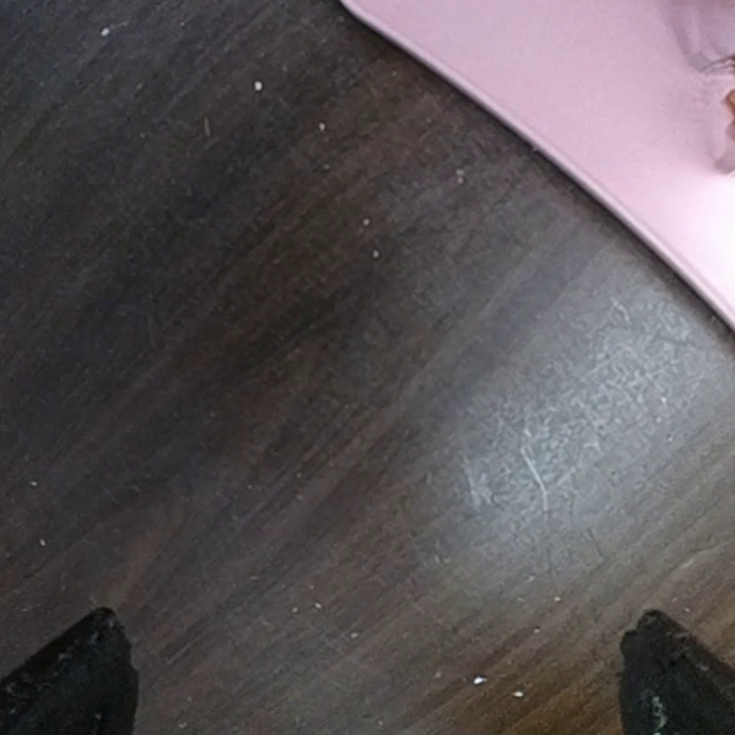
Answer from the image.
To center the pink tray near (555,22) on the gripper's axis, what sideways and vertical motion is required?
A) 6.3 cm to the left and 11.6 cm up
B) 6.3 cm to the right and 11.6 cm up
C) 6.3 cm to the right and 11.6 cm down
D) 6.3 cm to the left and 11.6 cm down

B) 6.3 cm to the right and 11.6 cm up

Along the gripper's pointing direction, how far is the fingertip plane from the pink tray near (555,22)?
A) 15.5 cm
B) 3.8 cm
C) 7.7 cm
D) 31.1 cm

A) 15.5 cm

